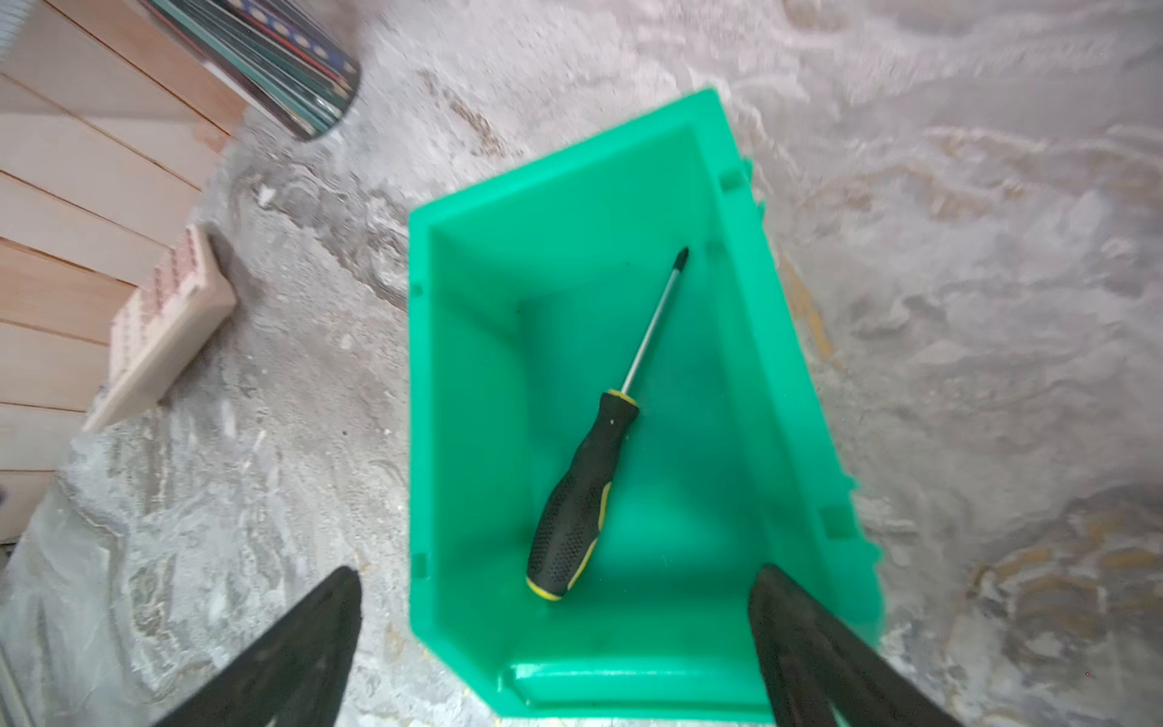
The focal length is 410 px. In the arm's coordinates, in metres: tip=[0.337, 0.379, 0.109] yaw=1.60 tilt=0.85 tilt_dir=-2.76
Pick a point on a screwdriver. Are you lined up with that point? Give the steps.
Screwdriver: pixel (582, 497)
Going straight down, the gripper lands at: (642, 552)
Gap right in the picture ≈ -0.019 m
Gap up in the picture ≈ 0.021 m
Picture right, in the arm's axes = (cos(yaw), sin(yaw)) = (cos(1.60), sin(1.60)) = (-0.029, 1.000)
Picture up, in the arm's axes = (-sin(yaw), cos(yaw)) = (-1.000, -0.029)
Move = gap right · picture right + gap up · picture up = -0.019 · (-0.029, 1.000) + 0.021 · (-1.000, -0.029) = (-0.020, -0.020) m
Target = tip + move = (0.337, 0.379) + (-0.020, -0.020) = (0.317, 0.359) m
Length of the move = √((-0.020)² + (-0.020)²) = 0.028 m
Lined up (within 0.02 m)? 0.028 ≥ 0.02, so no
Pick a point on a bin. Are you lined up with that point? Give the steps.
Bin: pixel (465, 409)
Going straight down, the gripper lands at: (642, 552)
Gap right in the picture ≈ -0.057 m
Gap up in the picture ≈ 0.052 m
Picture right, in the arm's axes = (cos(yaw), sin(yaw)) = (cos(1.60), sin(1.60)) = (-0.029, 1.000)
Picture up, in the arm's axes = (-sin(yaw), cos(yaw)) = (-1.000, -0.029)
Move = gap right · picture right + gap up · picture up = -0.057 · (-0.029, 1.000) + 0.052 · (-1.000, -0.029) = (-0.050, -0.059) m
Target = tip + move = (0.337, 0.379) + (-0.050, -0.059) = (0.287, 0.320) m
Length of the move = √((-0.050)² + (-0.059)²) = 0.077 m
Lined up (within 0.02 m)? 0.077 ≥ 0.02, so no
